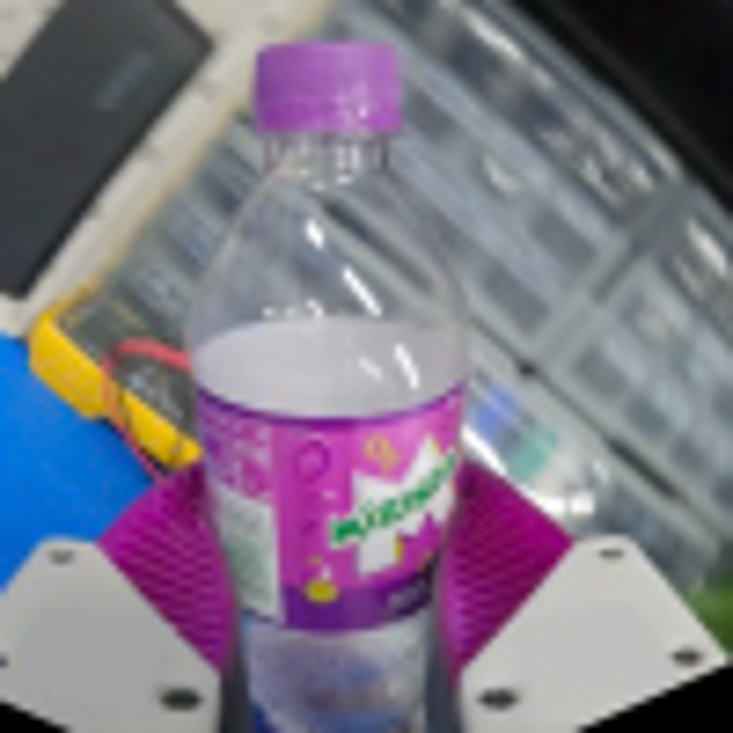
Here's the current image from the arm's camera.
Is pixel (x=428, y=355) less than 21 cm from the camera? yes
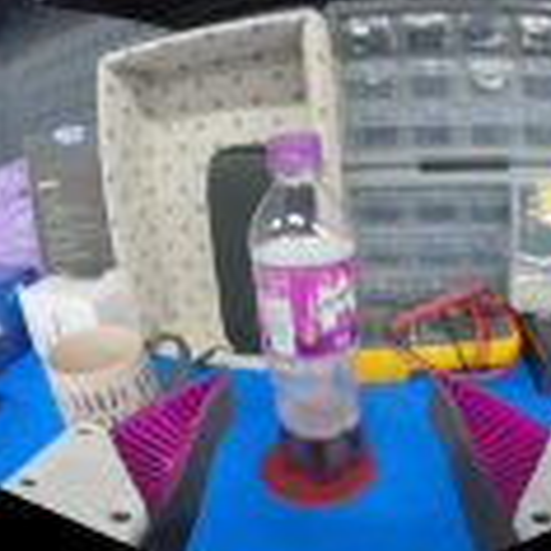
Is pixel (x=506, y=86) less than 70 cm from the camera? yes
